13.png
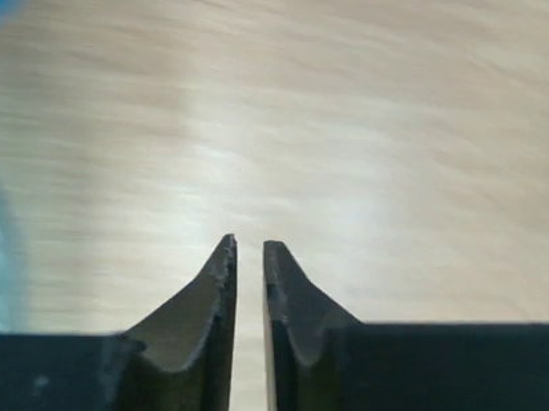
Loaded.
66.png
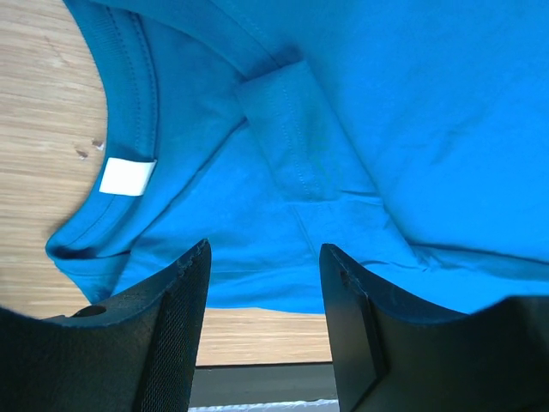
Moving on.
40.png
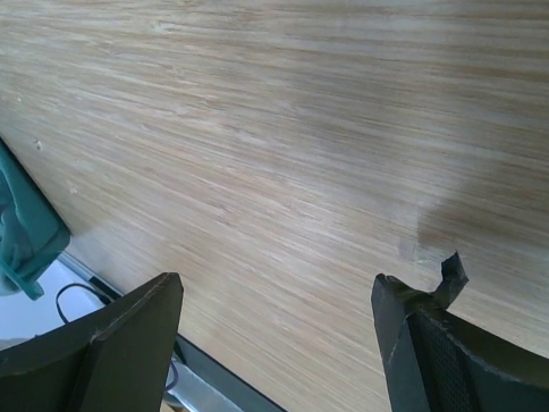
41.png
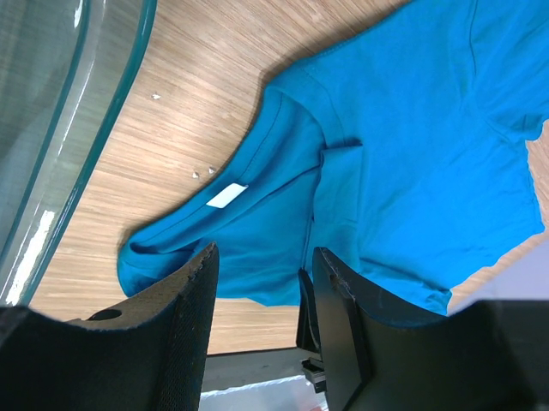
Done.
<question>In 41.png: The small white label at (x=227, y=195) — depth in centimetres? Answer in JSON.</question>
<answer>{"answer_cm": 23.8}</answer>
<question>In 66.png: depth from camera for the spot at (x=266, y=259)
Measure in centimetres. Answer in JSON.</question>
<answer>{"answer_cm": 23.9}</answer>
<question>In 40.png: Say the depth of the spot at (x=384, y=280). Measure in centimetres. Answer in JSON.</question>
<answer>{"answer_cm": 14.1}</answer>
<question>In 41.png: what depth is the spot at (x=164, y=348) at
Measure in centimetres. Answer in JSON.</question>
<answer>{"answer_cm": 6.9}</answer>
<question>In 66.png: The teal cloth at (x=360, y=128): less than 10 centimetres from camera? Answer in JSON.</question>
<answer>{"answer": false}</answer>
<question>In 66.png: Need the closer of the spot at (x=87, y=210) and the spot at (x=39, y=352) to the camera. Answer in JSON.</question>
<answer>{"answer": "spot at (x=39, y=352)"}</answer>
